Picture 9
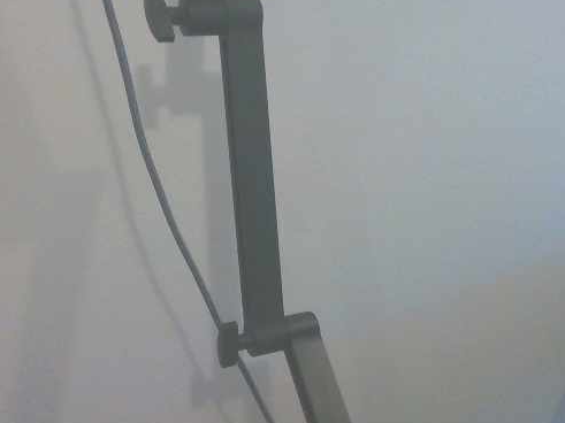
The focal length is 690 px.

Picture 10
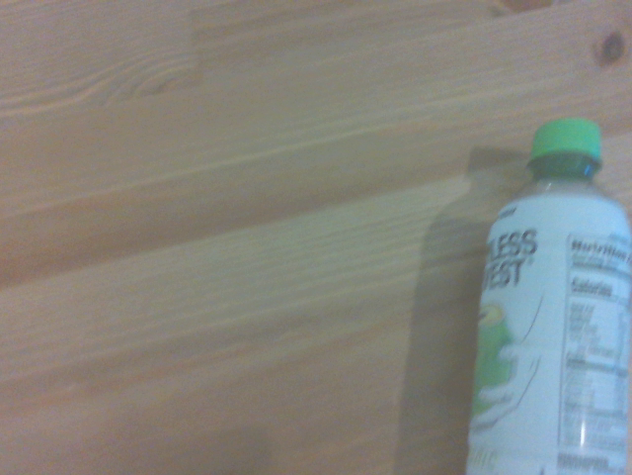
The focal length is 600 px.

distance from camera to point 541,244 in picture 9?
849 mm
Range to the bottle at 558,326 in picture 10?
227 mm
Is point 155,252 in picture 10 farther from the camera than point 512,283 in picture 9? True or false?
false
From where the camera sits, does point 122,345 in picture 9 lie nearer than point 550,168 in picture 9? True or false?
true
